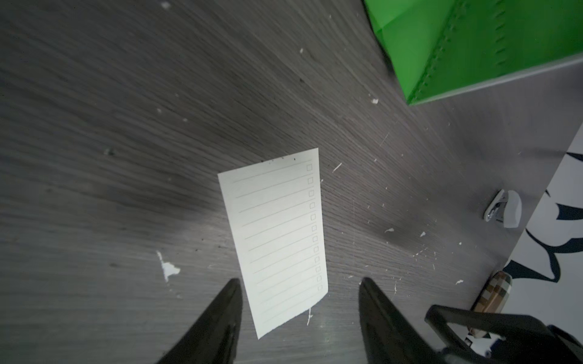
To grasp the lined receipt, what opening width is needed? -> Roughly 6.8 centimeters
